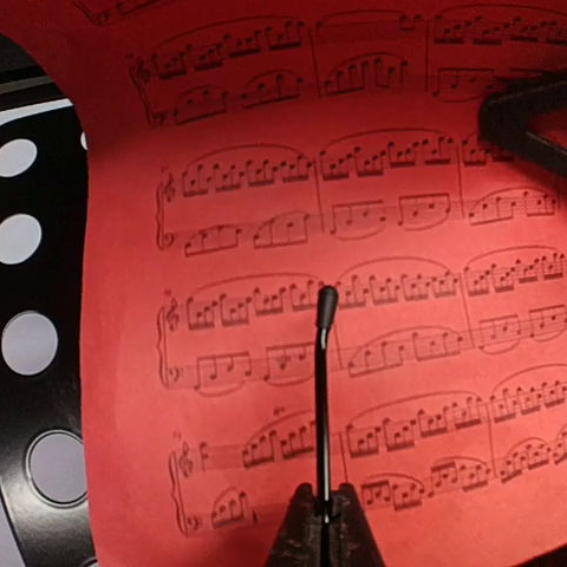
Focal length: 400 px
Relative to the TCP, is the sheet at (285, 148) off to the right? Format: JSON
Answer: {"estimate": false}
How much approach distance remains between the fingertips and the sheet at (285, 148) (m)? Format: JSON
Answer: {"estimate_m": 0.066}
